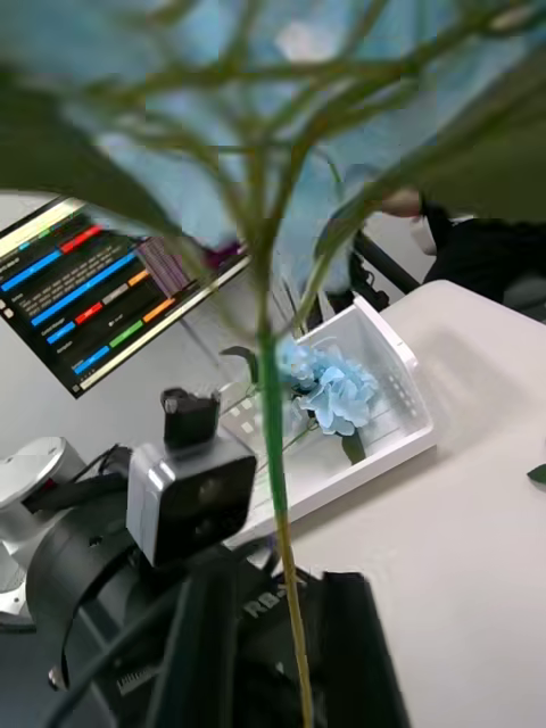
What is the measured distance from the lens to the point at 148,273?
5.737 feet

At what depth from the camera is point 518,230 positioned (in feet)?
3.771

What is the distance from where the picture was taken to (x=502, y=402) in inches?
20.92

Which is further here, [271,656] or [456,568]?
[456,568]

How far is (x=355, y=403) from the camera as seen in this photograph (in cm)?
58.3

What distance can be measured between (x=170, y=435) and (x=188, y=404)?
0.013 metres

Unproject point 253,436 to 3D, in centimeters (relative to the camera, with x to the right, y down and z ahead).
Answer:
(-2.5, 12.5, 79.1)

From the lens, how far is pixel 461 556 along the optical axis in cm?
40.8

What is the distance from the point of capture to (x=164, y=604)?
0.541 ft

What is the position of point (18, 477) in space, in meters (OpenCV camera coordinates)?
(-0.161, 0.072, 0.287)

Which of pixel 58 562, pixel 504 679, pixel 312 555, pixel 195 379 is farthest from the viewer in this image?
pixel 195 379

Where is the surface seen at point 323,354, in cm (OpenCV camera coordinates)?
(8.1, -1.6, 64.7)

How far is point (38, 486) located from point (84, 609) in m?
0.111

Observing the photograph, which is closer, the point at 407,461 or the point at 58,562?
the point at 58,562

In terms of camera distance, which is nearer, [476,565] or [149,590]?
[149,590]

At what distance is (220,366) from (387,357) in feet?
5.850

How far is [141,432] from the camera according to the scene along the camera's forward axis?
2.376m

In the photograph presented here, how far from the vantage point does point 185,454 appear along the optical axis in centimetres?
16.0

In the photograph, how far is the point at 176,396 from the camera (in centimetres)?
16.6

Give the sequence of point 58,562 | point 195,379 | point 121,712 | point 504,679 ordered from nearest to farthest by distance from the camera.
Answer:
point 121,712 → point 58,562 → point 504,679 → point 195,379

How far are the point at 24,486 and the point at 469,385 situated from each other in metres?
0.526

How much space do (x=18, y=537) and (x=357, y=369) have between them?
1.600 ft

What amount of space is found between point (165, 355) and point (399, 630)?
1.980 meters
